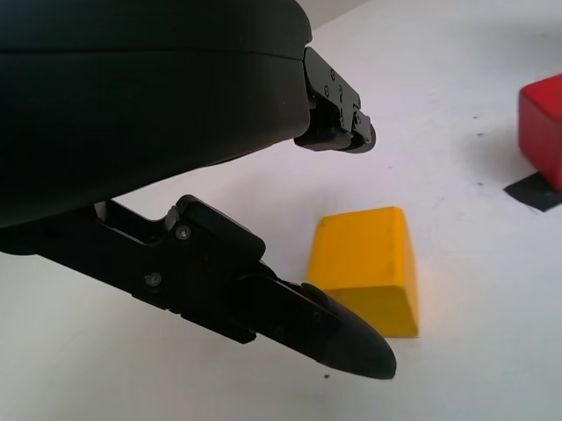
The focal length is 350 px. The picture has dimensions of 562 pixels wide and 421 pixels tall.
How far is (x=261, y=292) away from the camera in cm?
9.0

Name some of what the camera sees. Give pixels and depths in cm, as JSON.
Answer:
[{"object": "yellow block", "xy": [367, 267], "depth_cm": 15.4}]

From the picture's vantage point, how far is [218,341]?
0.720ft

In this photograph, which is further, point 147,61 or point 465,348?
point 465,348

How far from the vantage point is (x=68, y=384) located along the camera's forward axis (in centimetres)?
24.5

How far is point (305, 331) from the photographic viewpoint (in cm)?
9.5

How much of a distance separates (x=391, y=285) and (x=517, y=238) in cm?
9.7

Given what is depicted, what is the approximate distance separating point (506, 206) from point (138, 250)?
0.209m

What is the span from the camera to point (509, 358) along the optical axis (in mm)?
153

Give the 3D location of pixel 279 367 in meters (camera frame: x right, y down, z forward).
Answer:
(0.000, 0.089, 0.191)

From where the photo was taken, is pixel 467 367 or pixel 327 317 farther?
pixel 467 367

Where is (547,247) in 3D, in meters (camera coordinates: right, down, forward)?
(0.140, 0.021, 0.179)

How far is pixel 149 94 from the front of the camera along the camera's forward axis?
0.174ft

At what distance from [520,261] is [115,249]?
0.194 m

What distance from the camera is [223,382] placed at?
0.198 m

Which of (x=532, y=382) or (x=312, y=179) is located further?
(x=312, y=179)

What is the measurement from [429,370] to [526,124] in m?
0.152

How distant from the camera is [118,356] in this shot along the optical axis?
0.245 metres
